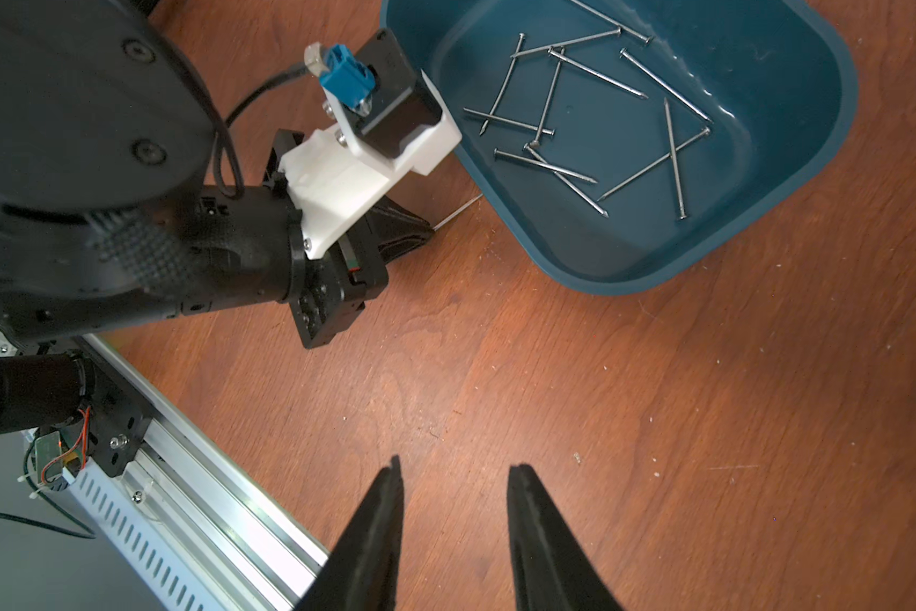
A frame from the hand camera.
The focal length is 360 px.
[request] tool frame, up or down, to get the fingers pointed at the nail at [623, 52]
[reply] Up.
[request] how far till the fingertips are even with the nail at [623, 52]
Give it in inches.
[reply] 8.7 in.
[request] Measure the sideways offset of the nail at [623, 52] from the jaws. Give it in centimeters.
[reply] 10.9 cm right.
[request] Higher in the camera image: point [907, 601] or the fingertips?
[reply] The fingertips.
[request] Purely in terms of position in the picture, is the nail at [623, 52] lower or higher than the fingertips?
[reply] Higher.
